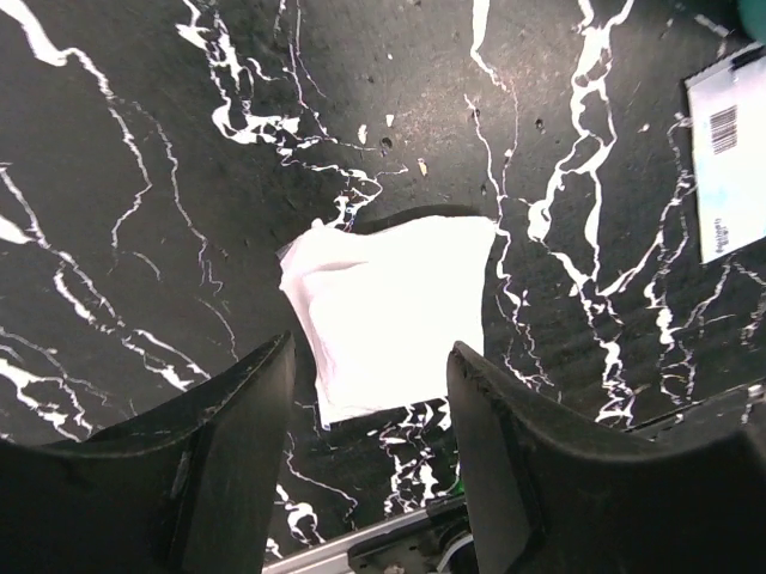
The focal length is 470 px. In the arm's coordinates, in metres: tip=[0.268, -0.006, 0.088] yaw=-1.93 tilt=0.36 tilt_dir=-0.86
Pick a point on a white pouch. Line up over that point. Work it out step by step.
White pouch: at (390, 306)
Going straight down, the gripper lands at: (345, 255)
Error right in the picture ≈ 0.018 m
Error up in the picture ≈ -0.023 m
Picture right, in the arm's axes = (cos(yaw), sin(yaw)) = (cos(-1.93), sin(-1.93)) = (-0.352, -0.936)
Picture up, in the arm's axes = (-sin(yaw), cos(yaw)) = (0.936, -0.352)
Move = error right × picture right + error up × picture up = 0.018 × (-0.352, -0.936) + (-0.023) × (0.936, -0.352) = (-0.028, -0.009) m
Goal = tip + move = (0.268, -0.006) + (-0.028, -0.009) = (0.240, -0.015) m
Length of the move = √((-0.028)² + (-0.009)²) = 0.029 m
Already lined up (within 0.02 m)? 0.029 ≥ 0.02, so no
